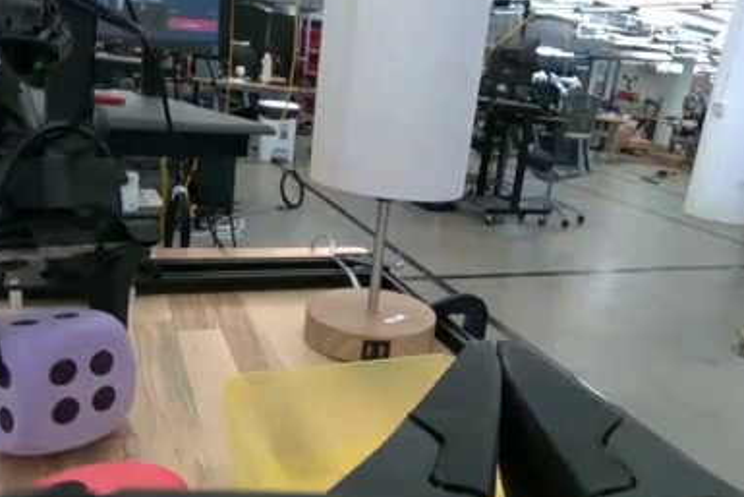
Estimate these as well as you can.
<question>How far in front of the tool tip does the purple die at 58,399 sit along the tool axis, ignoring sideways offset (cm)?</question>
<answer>25.5</answer>
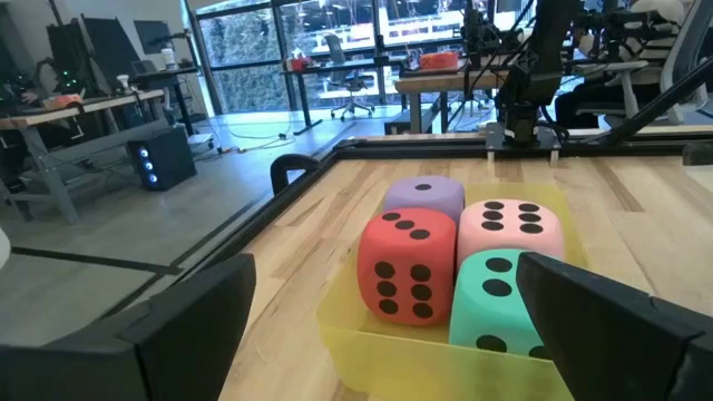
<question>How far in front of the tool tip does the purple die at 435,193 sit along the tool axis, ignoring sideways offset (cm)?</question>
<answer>25.3</answer>
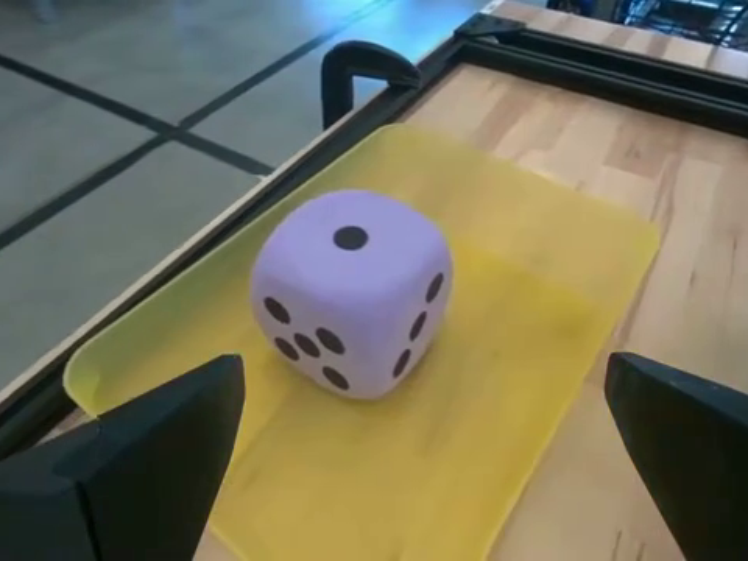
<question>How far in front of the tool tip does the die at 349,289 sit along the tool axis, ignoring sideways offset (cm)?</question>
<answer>11.5</answer>
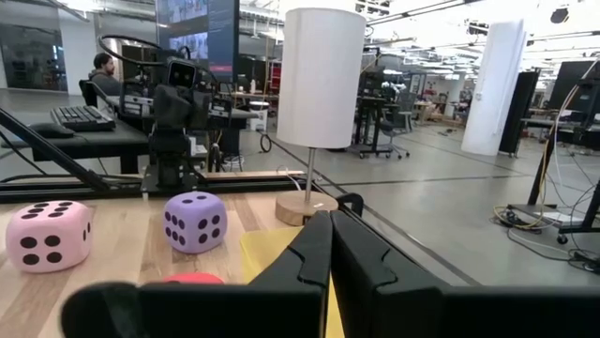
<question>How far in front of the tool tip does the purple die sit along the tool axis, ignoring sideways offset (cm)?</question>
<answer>33.0</answer>
